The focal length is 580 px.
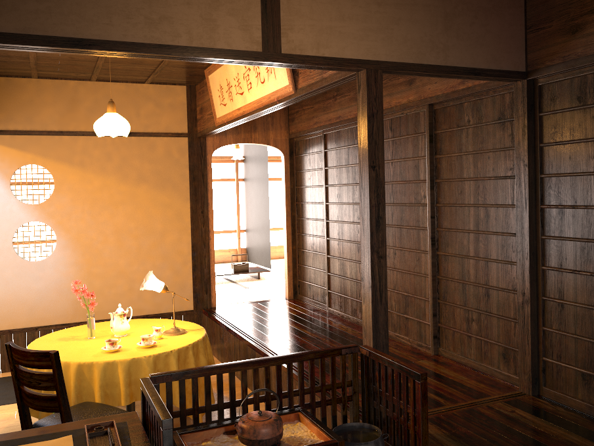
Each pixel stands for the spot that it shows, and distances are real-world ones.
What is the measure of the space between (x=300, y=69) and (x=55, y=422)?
8.84 feet

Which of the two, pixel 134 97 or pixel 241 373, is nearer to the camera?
pixel 241 373

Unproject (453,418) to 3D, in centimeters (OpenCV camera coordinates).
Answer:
(91, 113, 341)

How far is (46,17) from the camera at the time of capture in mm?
2535

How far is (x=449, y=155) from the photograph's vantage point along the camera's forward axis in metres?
4.44

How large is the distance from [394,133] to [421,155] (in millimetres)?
448

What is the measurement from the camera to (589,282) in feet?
11.0

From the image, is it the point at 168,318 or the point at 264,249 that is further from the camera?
the point at 264,249

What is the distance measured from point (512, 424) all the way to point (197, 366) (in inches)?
87.2

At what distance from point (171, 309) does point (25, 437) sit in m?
4.25

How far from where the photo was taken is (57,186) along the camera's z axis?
617 centimetres

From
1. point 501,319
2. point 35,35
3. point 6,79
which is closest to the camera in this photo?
point 35,35

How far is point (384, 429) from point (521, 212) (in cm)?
166

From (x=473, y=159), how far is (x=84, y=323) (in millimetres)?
4429

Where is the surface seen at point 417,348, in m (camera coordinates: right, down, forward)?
(1.01, 1.04, 4.88)

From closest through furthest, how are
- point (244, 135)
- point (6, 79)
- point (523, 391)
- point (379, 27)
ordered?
point (379, 27) → point (523, 391) → point (6, 79) → point (244, 135)

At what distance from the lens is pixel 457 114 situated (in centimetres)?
436

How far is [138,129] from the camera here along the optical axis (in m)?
6.48

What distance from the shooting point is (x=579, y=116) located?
3362 millimetres

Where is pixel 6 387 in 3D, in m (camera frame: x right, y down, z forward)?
(-2.75, 1.55, 5.56)

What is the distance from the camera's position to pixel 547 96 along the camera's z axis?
3568mm

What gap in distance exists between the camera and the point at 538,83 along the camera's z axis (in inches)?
142
